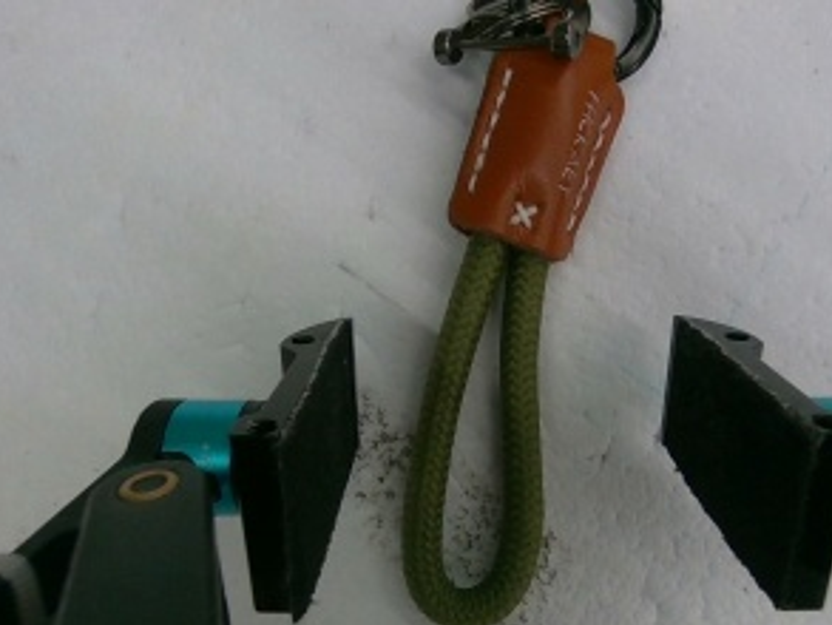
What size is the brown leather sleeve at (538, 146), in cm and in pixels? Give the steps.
True size ≈ 3.0 cm
Edge pixels: (508, 239), (566, 61)
Size in the image = √((566 - 508)² + (239 - 61)²) = 187 px
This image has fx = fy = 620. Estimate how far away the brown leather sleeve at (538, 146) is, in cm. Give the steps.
Depth = focal length × true size / size in the image = 620 × 3.0 / 187 = 9.9 cm
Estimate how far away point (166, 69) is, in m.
0.114
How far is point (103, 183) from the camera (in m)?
0.115
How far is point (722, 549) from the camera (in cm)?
11.2
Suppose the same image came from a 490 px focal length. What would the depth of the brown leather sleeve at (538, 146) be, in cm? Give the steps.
Depth = focal length × true size / size in the image = 490 × 3.0 / 187 = 7.9 cm
